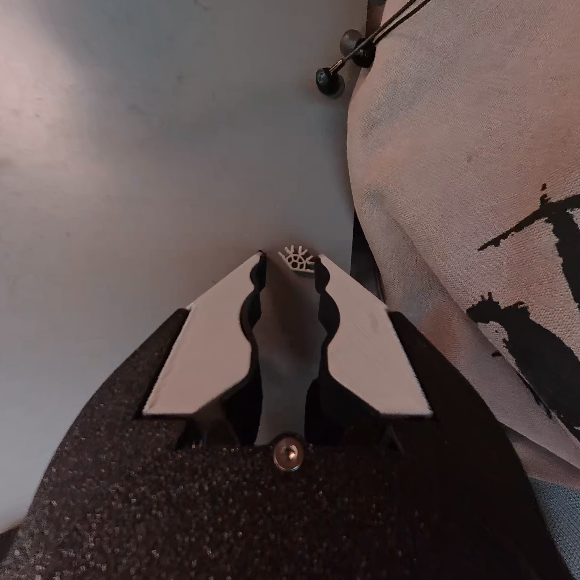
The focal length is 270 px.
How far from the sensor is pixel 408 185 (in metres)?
0.116

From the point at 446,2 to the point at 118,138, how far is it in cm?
17.5

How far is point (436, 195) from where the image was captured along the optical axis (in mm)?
106

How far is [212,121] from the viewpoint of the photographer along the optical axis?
0.532ft

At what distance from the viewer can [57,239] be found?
0.148 meters

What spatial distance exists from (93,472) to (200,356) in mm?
32

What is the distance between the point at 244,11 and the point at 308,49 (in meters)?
0.049

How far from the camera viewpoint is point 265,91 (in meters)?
0.167

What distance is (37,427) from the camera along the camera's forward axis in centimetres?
13.7

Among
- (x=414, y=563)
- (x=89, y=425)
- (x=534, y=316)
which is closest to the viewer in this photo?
(x=414, y=563)

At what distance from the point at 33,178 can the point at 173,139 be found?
0.262ft

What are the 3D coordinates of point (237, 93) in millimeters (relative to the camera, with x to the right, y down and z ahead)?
(-33, -124, 165)

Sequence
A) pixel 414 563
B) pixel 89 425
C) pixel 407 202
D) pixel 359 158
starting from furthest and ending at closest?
pixel 359 158
pixel 407 202
pixel 89 425
pixel 414 563

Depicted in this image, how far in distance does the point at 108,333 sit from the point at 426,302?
0.558 ft

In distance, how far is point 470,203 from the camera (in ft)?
0.323

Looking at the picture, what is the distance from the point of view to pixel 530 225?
0.084 meters

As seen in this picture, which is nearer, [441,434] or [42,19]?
[441,434]

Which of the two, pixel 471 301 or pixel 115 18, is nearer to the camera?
pixel 471 301

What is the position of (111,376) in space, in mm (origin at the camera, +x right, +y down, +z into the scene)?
(-49, 23, 73)

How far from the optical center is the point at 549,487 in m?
0.215

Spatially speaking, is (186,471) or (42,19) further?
(42,19)

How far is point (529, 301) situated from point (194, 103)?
7.77 inches

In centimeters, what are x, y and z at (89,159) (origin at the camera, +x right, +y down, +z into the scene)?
(-11.6, -7.6, 15.4)
